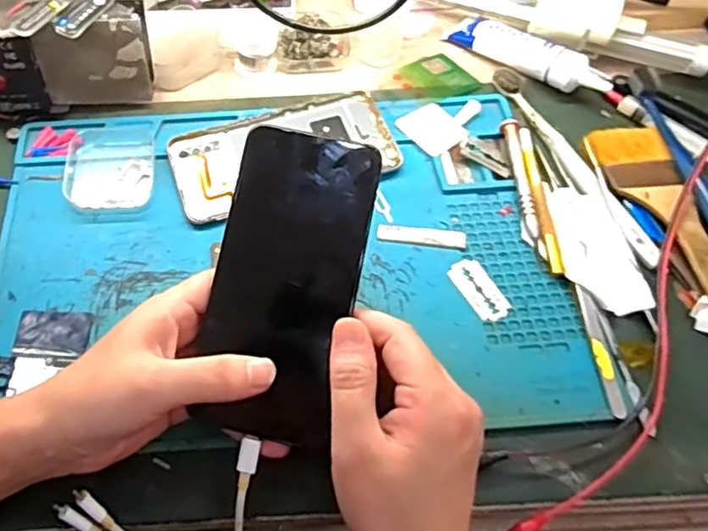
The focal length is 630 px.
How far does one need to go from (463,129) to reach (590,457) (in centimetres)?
23.3

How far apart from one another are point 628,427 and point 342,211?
19.9 centimetres

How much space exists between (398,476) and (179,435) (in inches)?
5.04

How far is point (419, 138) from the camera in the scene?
0.477 metres

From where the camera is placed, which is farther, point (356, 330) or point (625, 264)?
point (625, 264)

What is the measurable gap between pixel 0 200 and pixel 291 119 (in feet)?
0.730

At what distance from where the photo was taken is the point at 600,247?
1.453 feet

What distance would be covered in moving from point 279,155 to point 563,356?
0.210 meters

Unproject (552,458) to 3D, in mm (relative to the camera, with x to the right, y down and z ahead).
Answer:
(102, 101, 381)

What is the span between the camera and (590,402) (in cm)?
39.7

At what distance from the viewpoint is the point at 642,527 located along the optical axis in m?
0.534

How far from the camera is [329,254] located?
1.117ft

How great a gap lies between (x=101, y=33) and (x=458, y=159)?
275 mm

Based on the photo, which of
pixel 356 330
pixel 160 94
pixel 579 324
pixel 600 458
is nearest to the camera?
pixel 356 330

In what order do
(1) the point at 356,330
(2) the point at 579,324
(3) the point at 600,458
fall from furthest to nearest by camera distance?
(2) the point at 579,324 → (3) the point at 600,458 → (1) the point at 356,330

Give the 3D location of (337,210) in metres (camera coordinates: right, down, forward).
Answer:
(-0.011, -0.031, 0.339)

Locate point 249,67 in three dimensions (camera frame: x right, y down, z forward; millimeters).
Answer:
(-87, -164, 493)

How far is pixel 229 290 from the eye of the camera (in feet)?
1.088

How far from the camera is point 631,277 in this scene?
435 millimetres

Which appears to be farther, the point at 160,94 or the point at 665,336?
the point at 160,94

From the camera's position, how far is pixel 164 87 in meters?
0.484

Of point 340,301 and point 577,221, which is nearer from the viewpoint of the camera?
point 340,301

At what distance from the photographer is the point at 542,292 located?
430mm
